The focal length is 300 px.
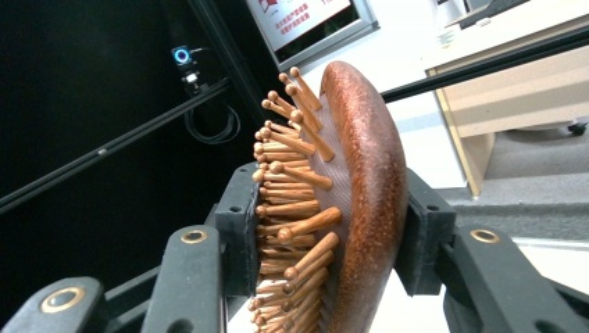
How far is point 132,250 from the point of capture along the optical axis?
3.962 feet

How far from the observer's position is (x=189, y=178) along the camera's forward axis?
140.2cm

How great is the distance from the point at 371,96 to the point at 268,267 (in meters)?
0.059

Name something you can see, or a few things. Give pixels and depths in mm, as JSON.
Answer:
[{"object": "hairbrush", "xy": [347, 208], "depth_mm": 82}]

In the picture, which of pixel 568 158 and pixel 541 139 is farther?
pixel 541 139

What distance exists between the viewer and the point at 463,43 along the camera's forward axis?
1107 millimetres

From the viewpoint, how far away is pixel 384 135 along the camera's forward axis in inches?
3.02

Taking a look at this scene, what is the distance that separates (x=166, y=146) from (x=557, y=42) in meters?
1.375

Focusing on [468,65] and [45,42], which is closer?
[468,65]

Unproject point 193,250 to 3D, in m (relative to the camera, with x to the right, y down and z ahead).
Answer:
(-0.024, 0.020, 0.072)

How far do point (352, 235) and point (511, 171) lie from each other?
176.6 centimetres

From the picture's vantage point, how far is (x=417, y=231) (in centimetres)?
8.5

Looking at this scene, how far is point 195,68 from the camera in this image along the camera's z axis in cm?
139.2

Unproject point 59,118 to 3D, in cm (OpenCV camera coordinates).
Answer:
(-83.7, -17.0, 106.9)

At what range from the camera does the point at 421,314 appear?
39.3cm

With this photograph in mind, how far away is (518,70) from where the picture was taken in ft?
3.550

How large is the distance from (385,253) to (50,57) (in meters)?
1.387

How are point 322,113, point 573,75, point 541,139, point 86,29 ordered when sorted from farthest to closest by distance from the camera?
point 541,139
point 86,29
point 573,75
point 322,113
